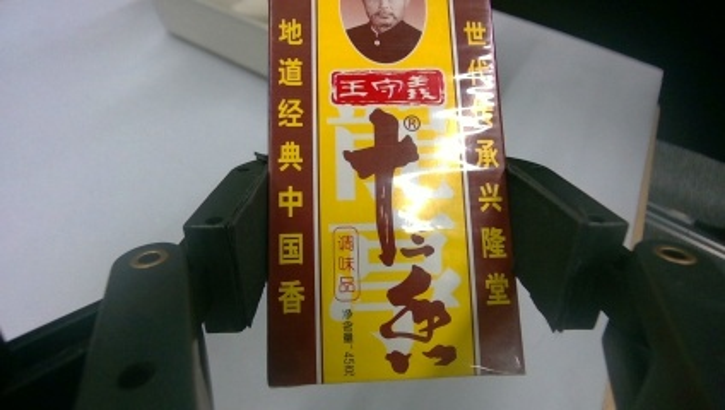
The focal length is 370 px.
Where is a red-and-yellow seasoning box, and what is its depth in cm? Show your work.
Location: (394, 301)
Edges: (270, 193), (504, 188)
Size in the image = √((504 - 270)² + (193 - 188)²) = 234 px
True size ≈ 5.1 cm
Distance = focal length × true size / size in the image = 370 × 5.1 / 234 = 8.1 cm
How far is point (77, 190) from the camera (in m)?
0.20
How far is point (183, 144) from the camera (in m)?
0.23
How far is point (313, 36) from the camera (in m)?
0.09
